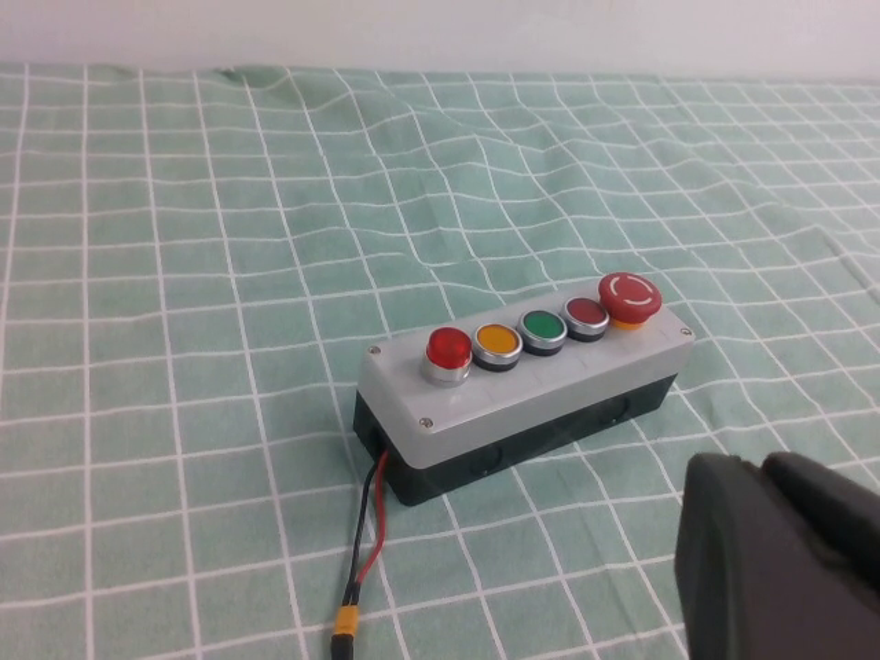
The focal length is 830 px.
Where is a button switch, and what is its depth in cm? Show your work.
Pixel: (630, 299)
Endpoints: (609, 275), (647, 319)
Span in pixels = √((647 - 609)² + (319 - 275)²) = 58 px
Real span ≈ 3.7 cm
Distance from the camera = focal length × real span / span in pixels = 830 × 3.7 / 58 = 52.9 cm
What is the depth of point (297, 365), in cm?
54.3
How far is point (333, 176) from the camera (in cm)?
71.5
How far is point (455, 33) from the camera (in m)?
0.861
